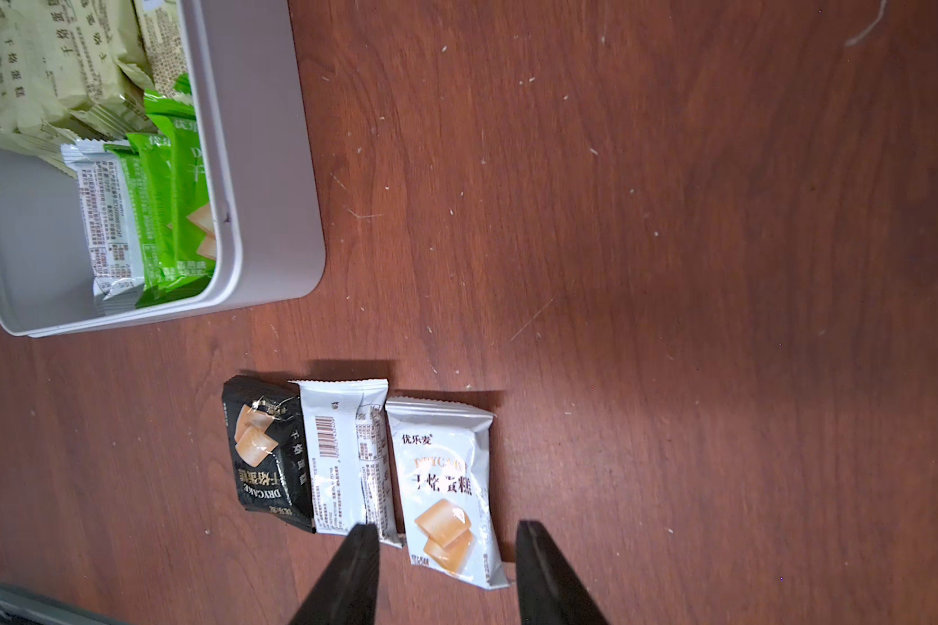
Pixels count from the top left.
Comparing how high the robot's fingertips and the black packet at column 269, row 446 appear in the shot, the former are lower.
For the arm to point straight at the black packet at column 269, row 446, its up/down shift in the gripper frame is 5.0 cm down.
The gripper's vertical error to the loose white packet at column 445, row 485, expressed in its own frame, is 4.3 cm down.
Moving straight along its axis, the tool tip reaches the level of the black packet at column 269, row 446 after 9.0 cm.
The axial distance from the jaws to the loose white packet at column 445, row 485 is 5.9 cm.
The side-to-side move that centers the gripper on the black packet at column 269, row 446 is 9.8 cm to the left.
